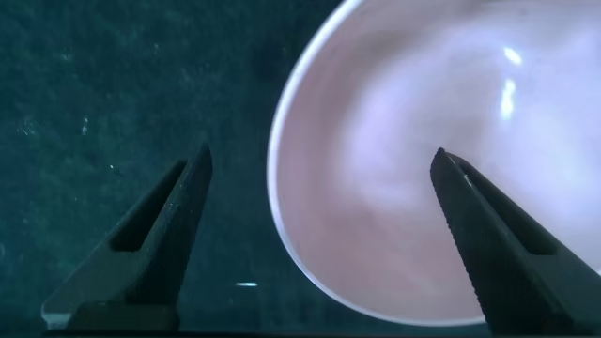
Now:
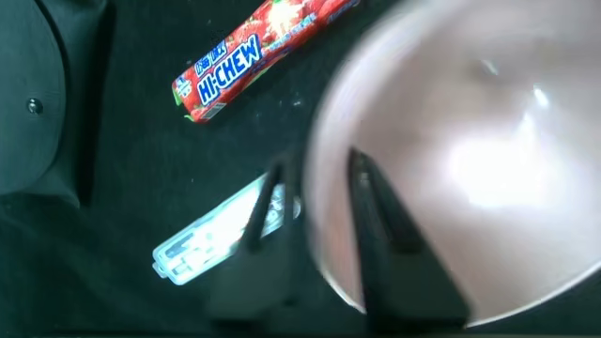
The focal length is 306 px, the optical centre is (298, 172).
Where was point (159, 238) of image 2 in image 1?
out of view
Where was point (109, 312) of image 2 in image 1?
out of view
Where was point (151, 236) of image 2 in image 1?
out of view
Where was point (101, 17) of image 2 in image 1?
out of view
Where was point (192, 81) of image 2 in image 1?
out of view
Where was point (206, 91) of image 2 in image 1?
out of view
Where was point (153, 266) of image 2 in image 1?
out of view
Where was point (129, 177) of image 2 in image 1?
out of view
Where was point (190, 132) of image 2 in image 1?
out of view
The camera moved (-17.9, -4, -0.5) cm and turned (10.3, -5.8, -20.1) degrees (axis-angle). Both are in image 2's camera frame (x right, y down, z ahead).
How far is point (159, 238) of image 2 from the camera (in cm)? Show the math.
Match in image 1: out of view, so can't triangulate
Depth by eye ≈ 24.5 cm
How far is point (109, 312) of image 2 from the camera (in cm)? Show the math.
Match in image 1: out of view, so can't triangulate
Depth by eye ≈ 27.7 cm
